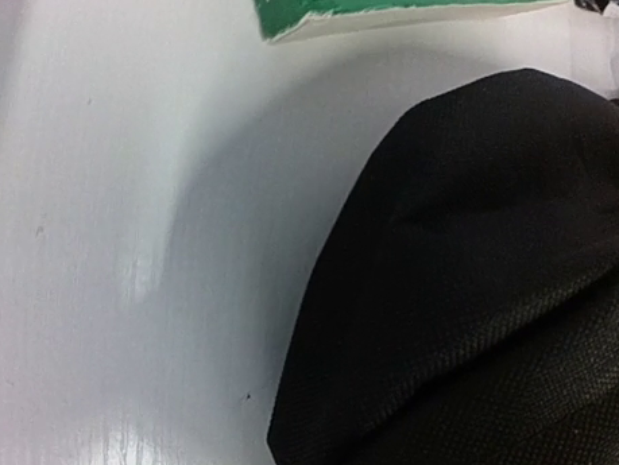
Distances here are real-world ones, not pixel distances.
point-to-point distance the spot at 375,140–the spot at 474,357 = 9.3 cm
closer to camera (the spot at 375,140 vs the spot at 119,70) = The spot at 119,70
the spot at 174,444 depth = 11.4 cm
farther target (the spot at 147,70, the spot at 474,357) = The spot at 147,70
camera depth of the spot at 169,35 = 10.7 cm
the spot at 356,430 ↔ the spot at 174,444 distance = 6.8 cm
the spot at 356,430 distance from lens = 7.0 cm
